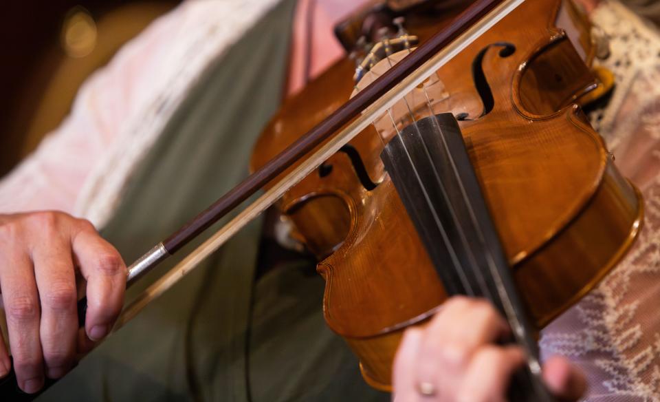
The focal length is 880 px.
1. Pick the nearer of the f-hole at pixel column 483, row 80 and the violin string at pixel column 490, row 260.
The violin string sits closer.
